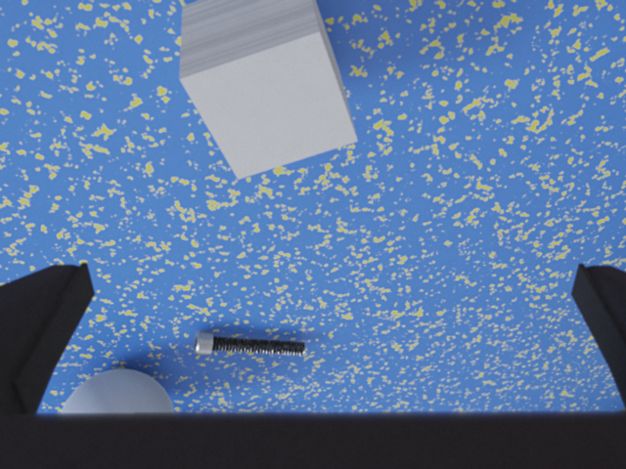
Input: Find the distance between the bolt at (241, 344) and the camera. (in m)
Output: approximately 0.24 m
Input: Q: distance between the surface at (299, 251) and the block at (264, 81)? (in m)
Output: approximately 0.10 m
Input: Find the distance between the block at (264, 81) and the camera. (in m)
Output: approximately 0.13 m
Input: Which of the surface at (280, 394) and the surface at (535, 198) is at the greater distance from the camera?
Output: the surface at (280, 394)
